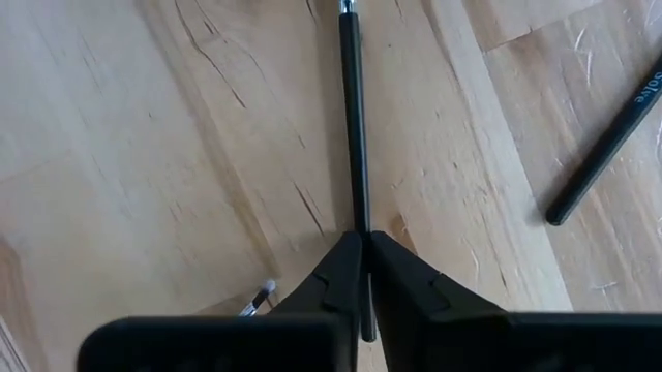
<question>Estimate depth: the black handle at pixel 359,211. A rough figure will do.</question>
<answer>100 mm</answer>
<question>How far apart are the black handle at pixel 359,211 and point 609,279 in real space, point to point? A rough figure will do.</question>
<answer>87 mm</answer>
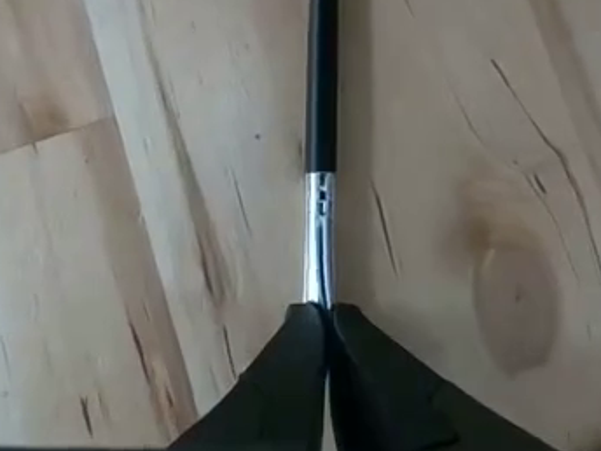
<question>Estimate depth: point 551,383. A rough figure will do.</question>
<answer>91 mm</answer>
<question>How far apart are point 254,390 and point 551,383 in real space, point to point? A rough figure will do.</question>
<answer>51 mm</answer>
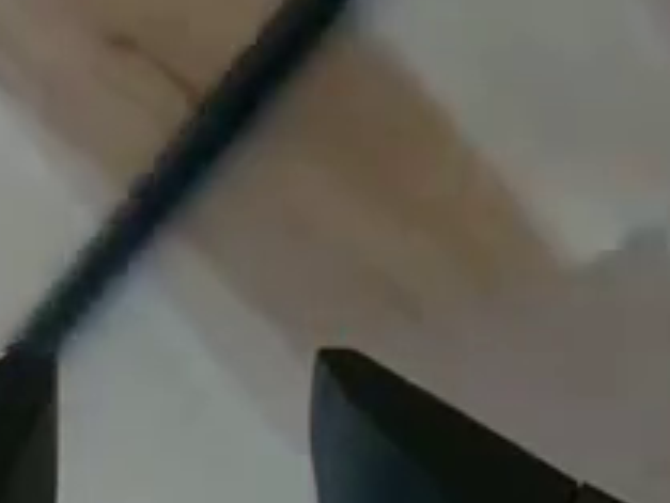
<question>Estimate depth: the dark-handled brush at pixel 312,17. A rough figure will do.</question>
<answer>129 mm</answer>
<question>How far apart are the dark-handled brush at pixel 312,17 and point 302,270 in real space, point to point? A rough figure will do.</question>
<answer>33 mm</answer>
